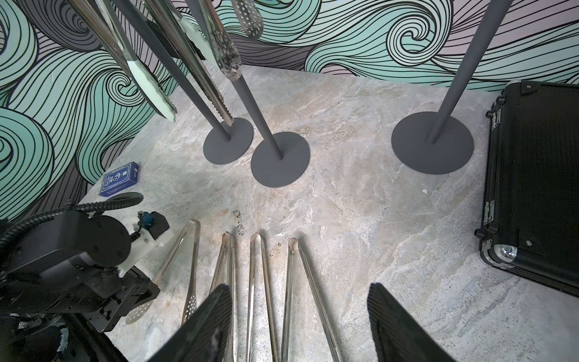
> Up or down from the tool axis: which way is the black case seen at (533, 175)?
Down.
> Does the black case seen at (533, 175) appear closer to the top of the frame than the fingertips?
Yes.
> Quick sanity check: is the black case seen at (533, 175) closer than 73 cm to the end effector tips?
Yes.
